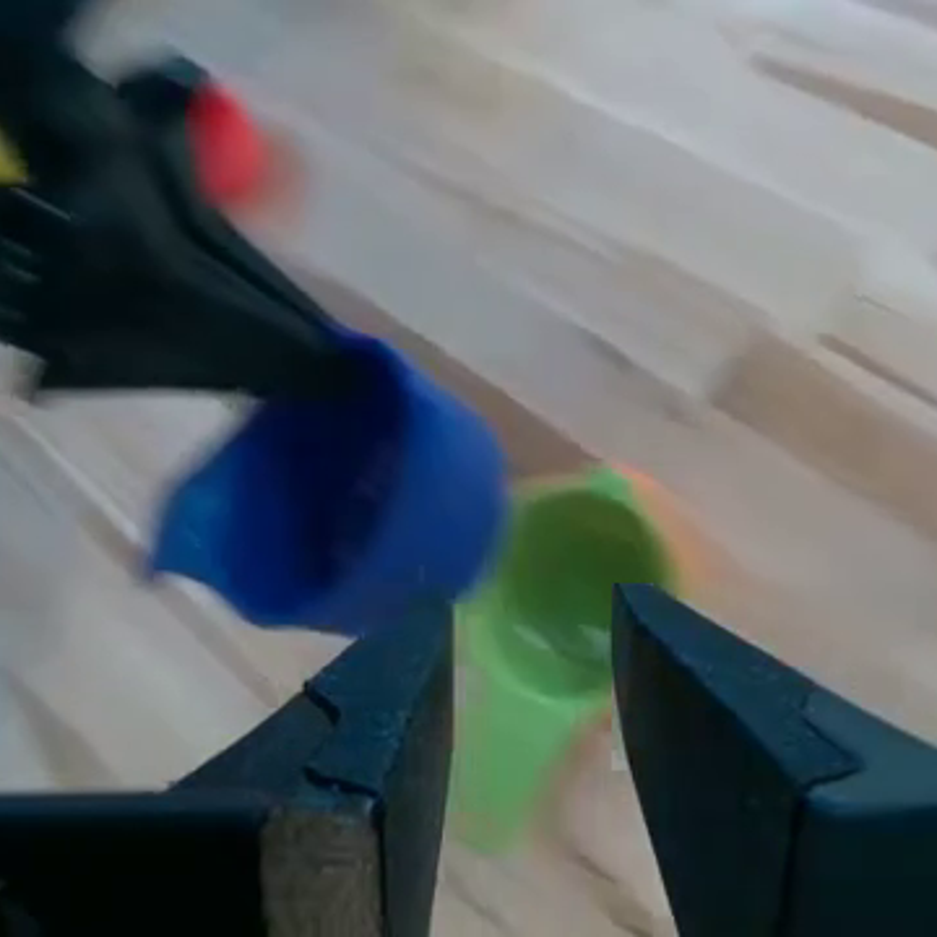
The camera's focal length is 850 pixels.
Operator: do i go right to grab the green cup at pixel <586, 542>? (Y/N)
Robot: Y
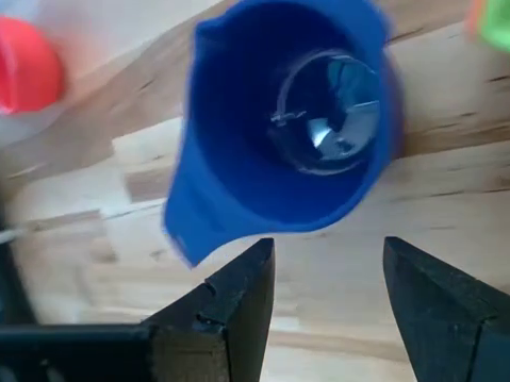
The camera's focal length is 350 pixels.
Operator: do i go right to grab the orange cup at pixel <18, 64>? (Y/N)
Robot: N
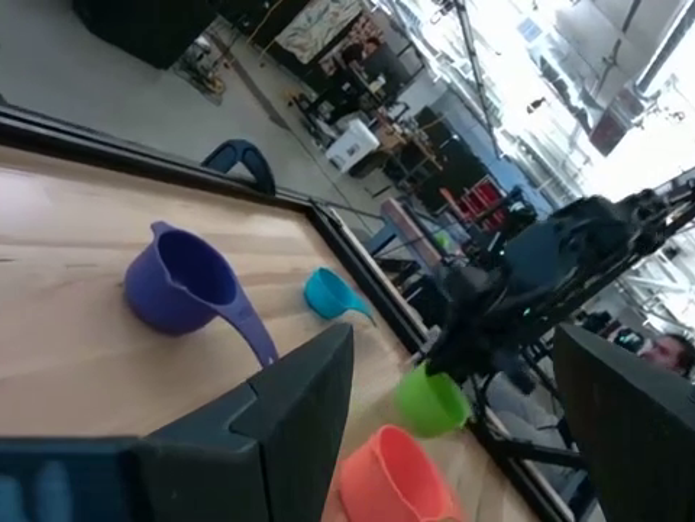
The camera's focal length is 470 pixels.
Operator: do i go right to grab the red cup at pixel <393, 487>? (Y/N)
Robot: N
